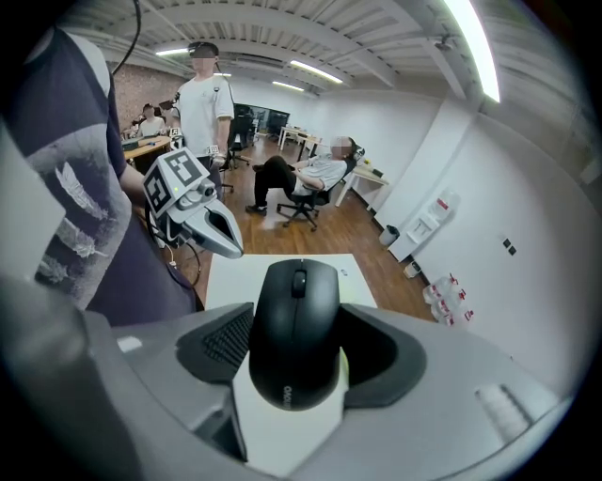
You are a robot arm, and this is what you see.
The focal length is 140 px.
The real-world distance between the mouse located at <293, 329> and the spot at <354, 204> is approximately 3.3 m.
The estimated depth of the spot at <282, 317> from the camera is 0.1 m.
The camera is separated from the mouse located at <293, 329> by 0.1 m.
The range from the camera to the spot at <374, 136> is 2.7 m.
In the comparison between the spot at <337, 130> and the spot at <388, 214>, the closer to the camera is the spot at <388, 214>.
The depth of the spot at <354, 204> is 3.1 m.
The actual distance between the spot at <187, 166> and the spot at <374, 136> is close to 3.8 m.
